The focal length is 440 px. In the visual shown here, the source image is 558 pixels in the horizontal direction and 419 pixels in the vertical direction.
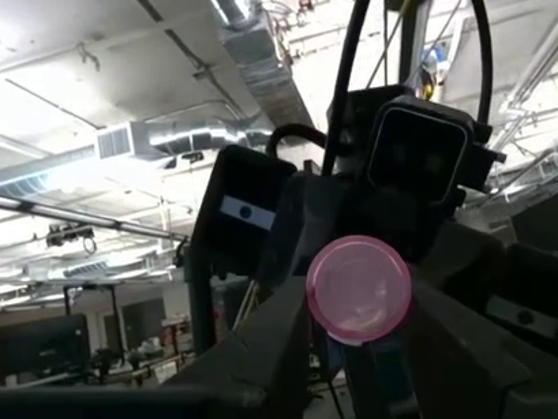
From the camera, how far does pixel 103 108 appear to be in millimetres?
3478

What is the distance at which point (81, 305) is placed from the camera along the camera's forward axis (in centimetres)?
494.1

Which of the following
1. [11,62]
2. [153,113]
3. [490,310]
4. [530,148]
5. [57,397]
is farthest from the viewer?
[530,148]

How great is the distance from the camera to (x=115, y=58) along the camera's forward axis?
3022 mm

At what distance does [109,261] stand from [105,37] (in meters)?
3.029

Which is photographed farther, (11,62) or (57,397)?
(11,62)

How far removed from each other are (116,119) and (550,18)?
11.085ft

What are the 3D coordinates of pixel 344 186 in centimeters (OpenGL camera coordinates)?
(3.2, 1.1, -21.5)

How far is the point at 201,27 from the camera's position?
9.526 feet

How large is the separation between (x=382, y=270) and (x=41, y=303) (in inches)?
225.40

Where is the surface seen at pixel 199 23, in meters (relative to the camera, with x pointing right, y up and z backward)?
(-0.493, 1.172, -2.863)

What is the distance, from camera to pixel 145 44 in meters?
2.954

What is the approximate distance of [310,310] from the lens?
99 mm

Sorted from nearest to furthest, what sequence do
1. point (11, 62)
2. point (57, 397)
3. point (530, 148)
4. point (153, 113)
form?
point (57, 397) → point (11, 62) → point (153, 113) → point (530, 148)

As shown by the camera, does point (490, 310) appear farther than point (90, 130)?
No

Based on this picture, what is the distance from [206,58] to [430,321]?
10.905ft

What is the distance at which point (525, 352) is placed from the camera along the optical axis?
0.064 m

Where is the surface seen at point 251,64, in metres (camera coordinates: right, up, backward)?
(-0.165, 0.910, -2.828)

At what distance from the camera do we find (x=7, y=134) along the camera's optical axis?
352.4 centimetres

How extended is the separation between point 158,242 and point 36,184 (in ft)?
5.614

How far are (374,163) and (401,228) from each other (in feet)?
0.118

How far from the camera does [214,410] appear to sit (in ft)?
0.116

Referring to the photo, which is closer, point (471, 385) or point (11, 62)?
point (471, 385)
